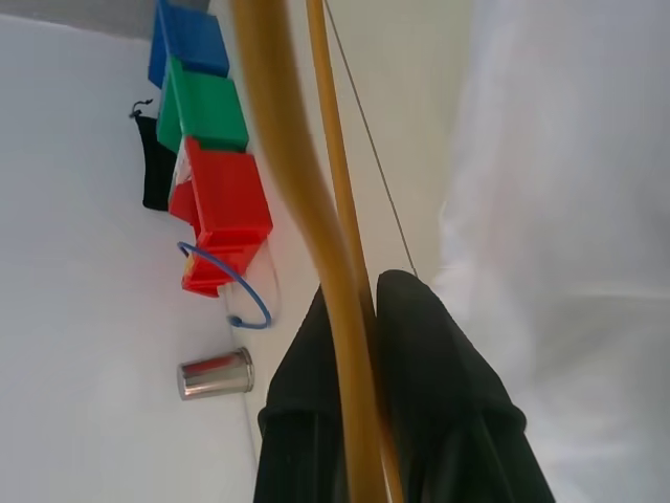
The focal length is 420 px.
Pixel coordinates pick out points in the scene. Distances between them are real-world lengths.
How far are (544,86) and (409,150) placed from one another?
0.11m

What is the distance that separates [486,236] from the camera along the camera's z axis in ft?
0.57

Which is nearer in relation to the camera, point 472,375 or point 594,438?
point 472,375

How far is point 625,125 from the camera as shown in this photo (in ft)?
0.42

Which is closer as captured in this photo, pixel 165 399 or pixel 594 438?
pixel 594 438

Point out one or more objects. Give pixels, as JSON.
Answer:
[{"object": "wire hanger", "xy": [284, 158]}]

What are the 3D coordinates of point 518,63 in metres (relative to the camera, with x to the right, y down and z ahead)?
(0.066, -0.069, 0.148)

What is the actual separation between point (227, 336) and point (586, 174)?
0.55m

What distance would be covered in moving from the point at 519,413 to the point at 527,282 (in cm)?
11.6

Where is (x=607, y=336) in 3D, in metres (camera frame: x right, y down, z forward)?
(0.096, 0.029, 0.144)

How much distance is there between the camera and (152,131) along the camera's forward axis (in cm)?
66.2

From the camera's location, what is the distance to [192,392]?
0.52 m

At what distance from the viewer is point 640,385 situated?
136 mm

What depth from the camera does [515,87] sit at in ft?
0.49

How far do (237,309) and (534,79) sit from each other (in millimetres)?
512

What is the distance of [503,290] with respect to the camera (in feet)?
0.57

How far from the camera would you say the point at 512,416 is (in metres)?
0.06

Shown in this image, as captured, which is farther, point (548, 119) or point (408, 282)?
point (548, 119)
